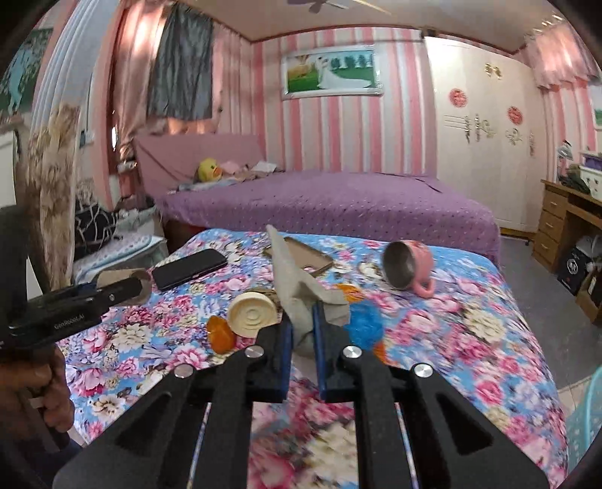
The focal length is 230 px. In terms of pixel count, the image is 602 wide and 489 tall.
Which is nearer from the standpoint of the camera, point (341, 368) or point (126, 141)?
point (341, 368)

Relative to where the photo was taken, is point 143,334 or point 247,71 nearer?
point 143,334

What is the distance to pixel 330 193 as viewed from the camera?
1216 mm

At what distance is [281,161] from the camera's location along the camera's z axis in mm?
3034

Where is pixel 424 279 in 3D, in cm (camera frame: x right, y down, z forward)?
(19.6, 5.1, 32.9)

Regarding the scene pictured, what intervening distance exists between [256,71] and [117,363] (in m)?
3.601

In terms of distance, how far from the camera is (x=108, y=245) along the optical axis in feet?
2.165

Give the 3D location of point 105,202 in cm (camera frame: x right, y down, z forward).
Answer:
(-140.0, -31.8, 119.5)

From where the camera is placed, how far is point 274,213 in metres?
1.131

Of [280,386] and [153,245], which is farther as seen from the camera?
[153,245]

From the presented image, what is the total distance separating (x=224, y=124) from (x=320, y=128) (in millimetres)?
1215

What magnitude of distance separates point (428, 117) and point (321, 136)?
138.9 cm

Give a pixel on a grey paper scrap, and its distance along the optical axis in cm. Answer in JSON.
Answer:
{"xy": [297, 286], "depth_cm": 11.2}

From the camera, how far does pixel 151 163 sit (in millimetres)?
1416

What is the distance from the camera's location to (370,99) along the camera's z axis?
236.5 centimetres

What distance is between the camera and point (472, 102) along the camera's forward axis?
1519 millimetres

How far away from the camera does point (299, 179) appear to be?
1.849 metres

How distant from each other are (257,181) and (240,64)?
6.625ft
